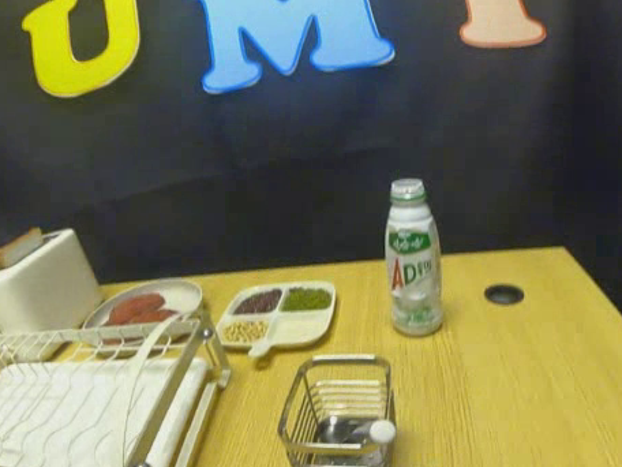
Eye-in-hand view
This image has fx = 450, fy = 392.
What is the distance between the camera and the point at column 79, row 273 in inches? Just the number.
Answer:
27.4
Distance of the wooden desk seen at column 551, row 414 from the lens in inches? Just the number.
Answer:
12.9
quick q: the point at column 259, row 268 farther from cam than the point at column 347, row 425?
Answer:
Yes.
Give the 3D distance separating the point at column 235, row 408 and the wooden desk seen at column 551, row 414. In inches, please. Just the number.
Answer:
12.5
